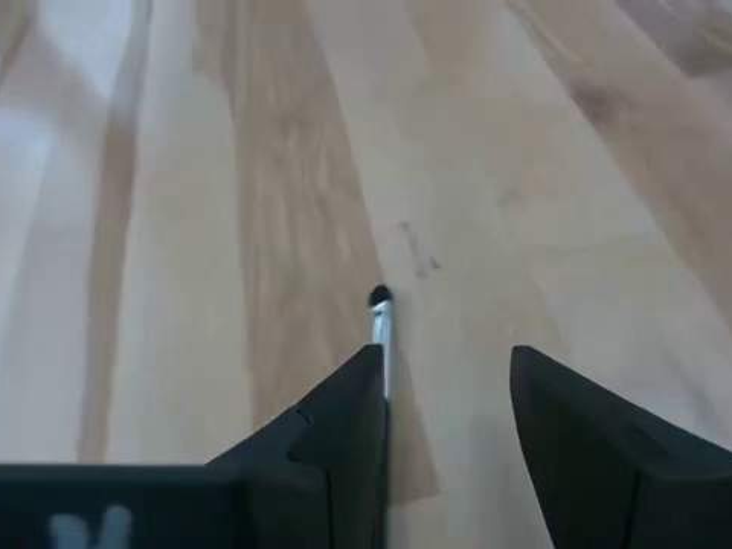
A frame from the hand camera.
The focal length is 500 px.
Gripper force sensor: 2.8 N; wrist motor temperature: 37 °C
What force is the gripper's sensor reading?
2.8 N

I want to know how far the spot at pixel [35, 226] is from the camera. [m] Digits only.
0.202

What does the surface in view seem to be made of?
Wood, or a wood-look laminate

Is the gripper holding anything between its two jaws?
No, the gap between the jaws looks empty.

Need to know the nearer one: the spot at pixel [57, 51] or the spot @ [382, 317].
spot @ [382, 317]

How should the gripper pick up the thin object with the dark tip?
Gently, by its dark shaft

